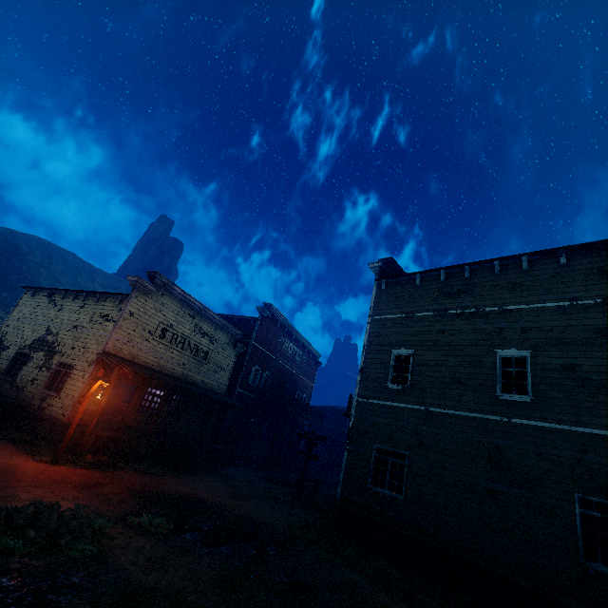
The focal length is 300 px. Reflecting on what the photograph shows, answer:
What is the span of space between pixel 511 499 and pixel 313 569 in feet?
19.7

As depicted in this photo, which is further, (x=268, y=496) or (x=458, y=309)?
(x=268, y=496)

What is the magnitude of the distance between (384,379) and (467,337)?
12.3 ft

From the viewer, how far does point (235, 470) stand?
19141 millimetres

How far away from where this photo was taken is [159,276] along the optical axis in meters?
16.5

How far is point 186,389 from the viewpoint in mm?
16391

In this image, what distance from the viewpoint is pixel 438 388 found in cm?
1157

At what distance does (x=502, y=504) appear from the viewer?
8.92 meters

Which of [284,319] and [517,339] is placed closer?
[517,339]

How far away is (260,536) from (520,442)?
836cm

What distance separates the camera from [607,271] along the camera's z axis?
32.2 ft

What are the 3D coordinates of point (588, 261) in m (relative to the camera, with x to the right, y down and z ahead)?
(9.61, -1.43, 10.27)

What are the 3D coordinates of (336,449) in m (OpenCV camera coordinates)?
(4.09, 18.20, 37.94)

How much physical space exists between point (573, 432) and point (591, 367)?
6.64 feet

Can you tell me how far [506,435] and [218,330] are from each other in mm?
17453

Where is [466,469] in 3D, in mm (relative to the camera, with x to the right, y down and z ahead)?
(5280, 5372, 9852)

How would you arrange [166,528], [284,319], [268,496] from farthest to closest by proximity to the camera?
1. [284,319]
2. [268,496]
3. [166,528]

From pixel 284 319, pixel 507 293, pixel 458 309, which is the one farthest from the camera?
pixel 284 319

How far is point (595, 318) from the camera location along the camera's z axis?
9.48 m

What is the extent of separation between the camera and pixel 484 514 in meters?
9.09

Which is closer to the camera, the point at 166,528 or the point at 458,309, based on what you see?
the point at 166,528

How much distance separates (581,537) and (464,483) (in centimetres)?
280

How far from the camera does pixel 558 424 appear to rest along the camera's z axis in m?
8.93
